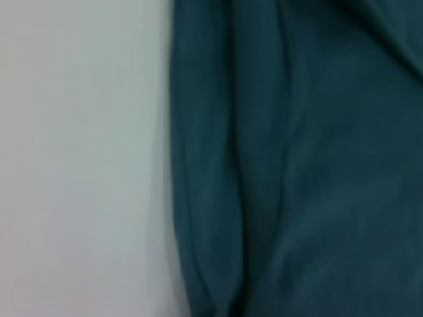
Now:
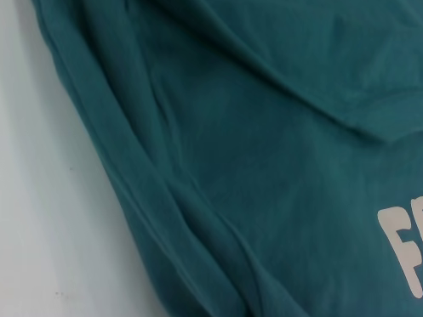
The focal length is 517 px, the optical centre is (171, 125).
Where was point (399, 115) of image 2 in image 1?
out of view
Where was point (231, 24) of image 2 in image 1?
out of view
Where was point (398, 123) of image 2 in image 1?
out of view
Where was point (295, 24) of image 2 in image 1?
out of view
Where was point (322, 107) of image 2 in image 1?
out of view
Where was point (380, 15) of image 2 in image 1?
out of view
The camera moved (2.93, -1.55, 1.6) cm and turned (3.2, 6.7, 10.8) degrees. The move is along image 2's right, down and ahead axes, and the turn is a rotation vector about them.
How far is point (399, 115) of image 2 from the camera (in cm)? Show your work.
Match in image 1: out of view, so can't triangulate
Depth ~ 33.0 cm
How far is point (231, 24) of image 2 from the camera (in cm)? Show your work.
Match in image 1: out of view, so can't triangulate
Depth ~ 28.0 cm
